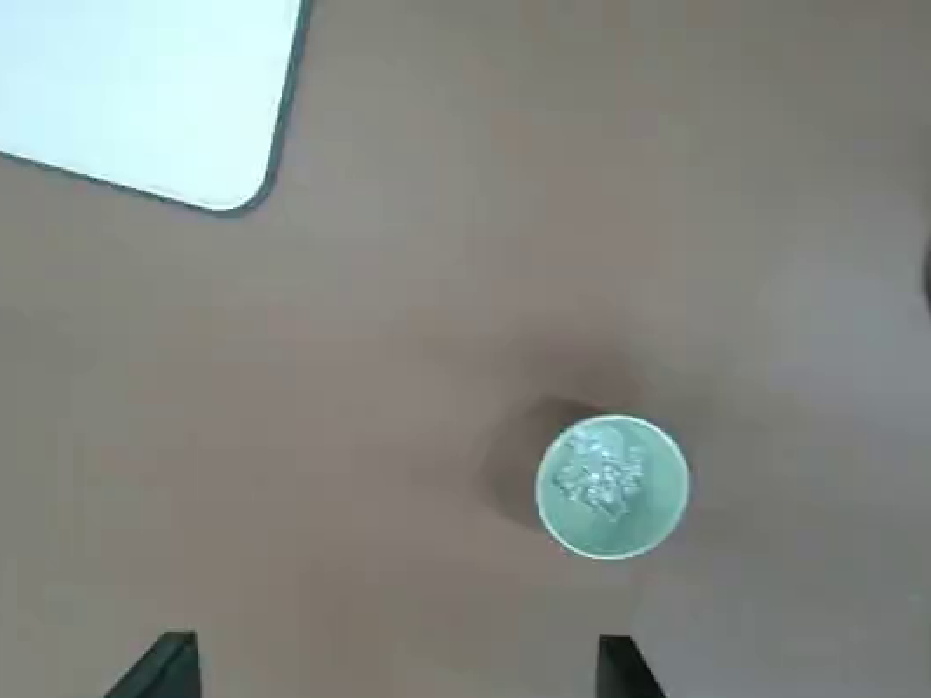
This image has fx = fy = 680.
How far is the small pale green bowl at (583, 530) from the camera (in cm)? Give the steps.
Real size: about 12.0 cm
Edge pixels: (536, 487), (688, 487)
Apparent size = 688 - 536 = 152 px
Distance = focal length * real size / apparent size = 680 * 12.0 / 152 = 53.7 cm
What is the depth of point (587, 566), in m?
0.614
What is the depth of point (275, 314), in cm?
56.6
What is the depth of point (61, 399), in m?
0.585
